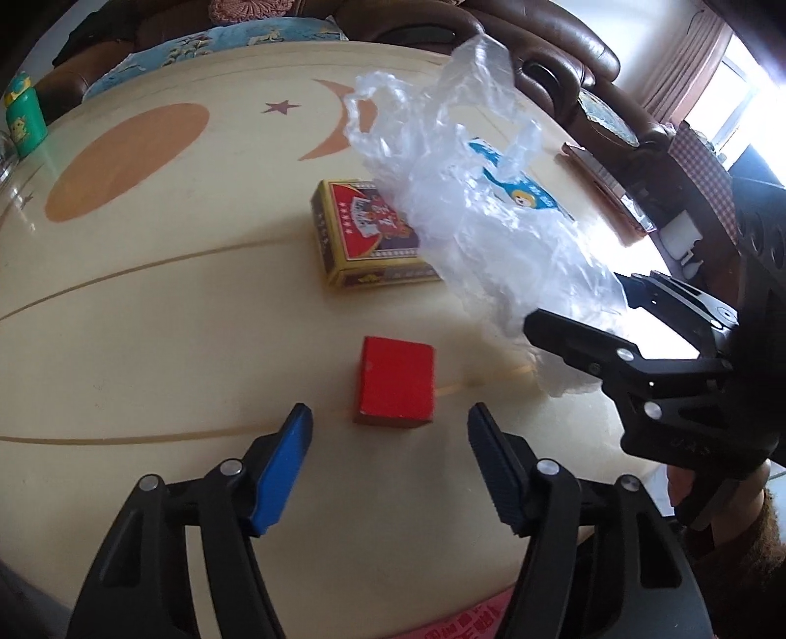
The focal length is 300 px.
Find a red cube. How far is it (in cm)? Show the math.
Location: (395, 388)
Edge pixels: (358, 379), (435, 387)
Size in the image = sqrt((435 - 358)**2 + (387 - 379)**2) = 77 px
True size ~ 2.9 cm
Depth = focal length * true size / size in the image = 300 * 2.9 / 77 = 11.3 cm
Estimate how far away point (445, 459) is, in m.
0.130
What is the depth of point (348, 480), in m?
0.118
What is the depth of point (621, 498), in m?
0.054
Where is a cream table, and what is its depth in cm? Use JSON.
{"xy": [147, 320], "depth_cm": 12.3}
